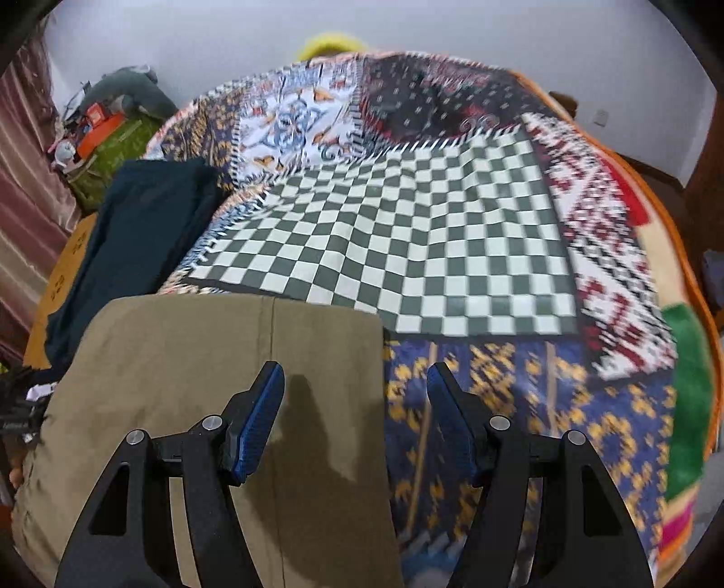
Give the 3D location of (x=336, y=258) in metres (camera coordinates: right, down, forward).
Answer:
(-0.012, -0.028, 0.189)

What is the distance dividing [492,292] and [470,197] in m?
0.090

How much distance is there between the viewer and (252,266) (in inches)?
6.89

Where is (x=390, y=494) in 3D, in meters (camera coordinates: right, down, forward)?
(0.019, 0.103, 0.122)

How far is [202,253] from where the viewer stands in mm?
191

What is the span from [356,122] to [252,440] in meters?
0.326

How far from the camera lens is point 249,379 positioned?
0.131 m

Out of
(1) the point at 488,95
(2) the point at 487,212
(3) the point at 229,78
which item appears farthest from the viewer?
(3) the point at 229,78

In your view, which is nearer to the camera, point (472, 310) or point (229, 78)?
point (472, 310)

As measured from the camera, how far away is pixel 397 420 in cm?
14.4

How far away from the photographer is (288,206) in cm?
23.2

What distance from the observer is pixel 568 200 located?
6.36 inches

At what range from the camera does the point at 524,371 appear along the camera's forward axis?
13.1 centimetres

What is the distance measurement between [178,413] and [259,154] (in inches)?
13.78

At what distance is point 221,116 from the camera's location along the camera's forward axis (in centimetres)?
36.2

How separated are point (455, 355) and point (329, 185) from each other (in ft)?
0.628

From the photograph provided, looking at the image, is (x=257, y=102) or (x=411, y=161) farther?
(x=257, y=102)

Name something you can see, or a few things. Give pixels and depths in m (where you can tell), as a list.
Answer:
- plain wall (452, 32)
- patchwork bedspread (407, 234): 0.209 m
